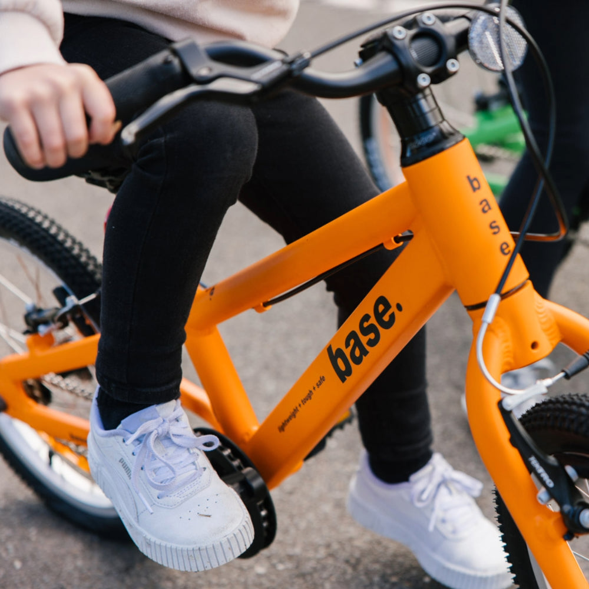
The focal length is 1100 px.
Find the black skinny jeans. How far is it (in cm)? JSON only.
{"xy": [192, 216], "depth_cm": 72.8}
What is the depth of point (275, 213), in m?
0.86
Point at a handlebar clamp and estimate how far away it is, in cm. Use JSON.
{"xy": [417, 51], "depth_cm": 64.4}
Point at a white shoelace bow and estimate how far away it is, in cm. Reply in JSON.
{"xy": [166, 455], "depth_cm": 79.6}
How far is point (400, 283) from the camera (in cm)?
74.6
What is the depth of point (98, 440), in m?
0.81
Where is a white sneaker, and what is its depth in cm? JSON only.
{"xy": [168, 489], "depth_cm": 79.1}
